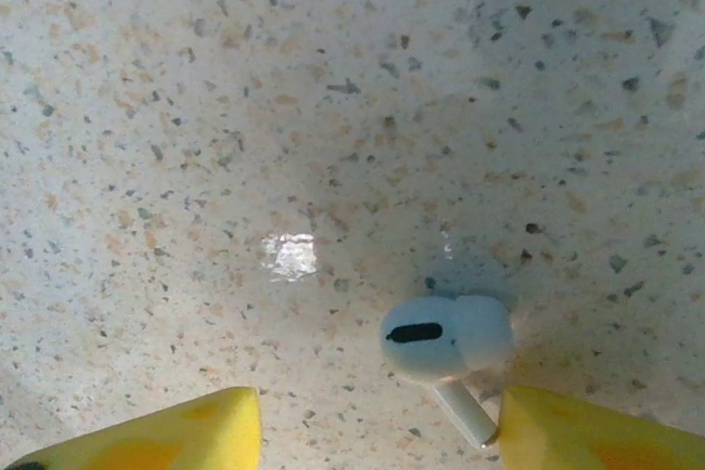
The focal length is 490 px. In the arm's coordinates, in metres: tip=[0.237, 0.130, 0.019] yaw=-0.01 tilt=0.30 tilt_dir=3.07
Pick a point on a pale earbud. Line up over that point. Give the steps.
Pale earbud: at (445, 336)
Going straight down, the gripper lands at: (394, 373)
Offset right in the image ~ 0.012 m
Offset up in the image ~ 0.020 m
Image right, in the arm's axes = (cos(yaw), sin(yaw)) = (cos(-0.01), sin(-0.01)) = (1.000, -0.010)
Image up, in the arm's axes = (-sin(yaw), cos(yaw)) = (0.010, 1.000)
Move = offset right * image right + offset up * image up = 0.012 * (1.000, -0.010) + 0.020 * (0.010, 1.000) = (0.012, 0.020) m
New position = tip + move = (0.237, 0.130) + (0.012, 0.020) = (0.249, 0.150) m
Length of the move = sqrt(0.012**2 + 0.020**2) = 0.023 m
Lined up before moving (within 0.02 m)? 0.023 >= 0.02, so no
